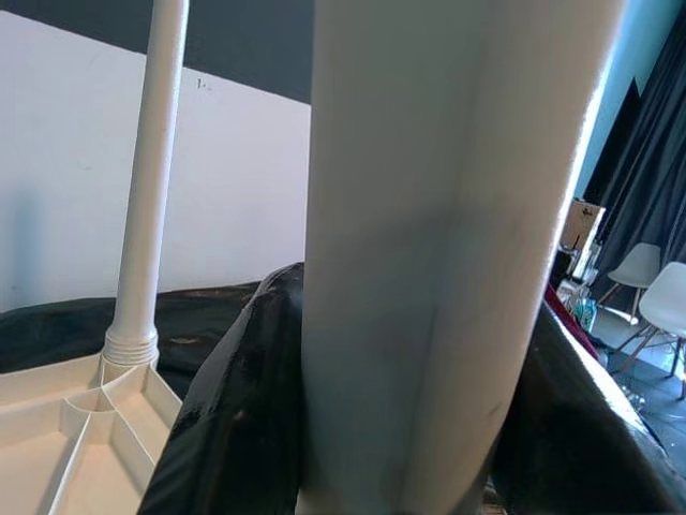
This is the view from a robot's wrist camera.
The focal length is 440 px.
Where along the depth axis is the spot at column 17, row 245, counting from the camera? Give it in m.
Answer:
Around 0.464 meters.
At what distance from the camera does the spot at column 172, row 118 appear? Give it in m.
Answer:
0.374 meters.
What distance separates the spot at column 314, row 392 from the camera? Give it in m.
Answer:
About 0.064 meters.
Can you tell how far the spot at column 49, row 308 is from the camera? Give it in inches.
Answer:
19.9 inches.
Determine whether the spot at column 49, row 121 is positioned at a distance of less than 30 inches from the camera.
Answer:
Yes
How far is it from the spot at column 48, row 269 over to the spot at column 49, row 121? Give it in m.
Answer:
Estimated: 0.164 meters.
